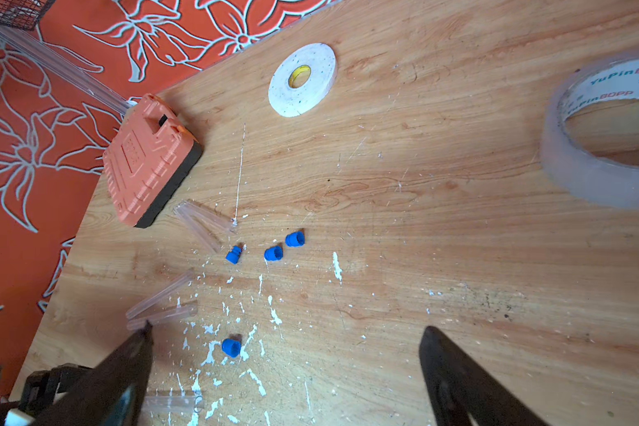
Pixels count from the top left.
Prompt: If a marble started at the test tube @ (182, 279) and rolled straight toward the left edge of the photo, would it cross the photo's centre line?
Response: no

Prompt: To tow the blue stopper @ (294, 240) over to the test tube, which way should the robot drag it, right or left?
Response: left

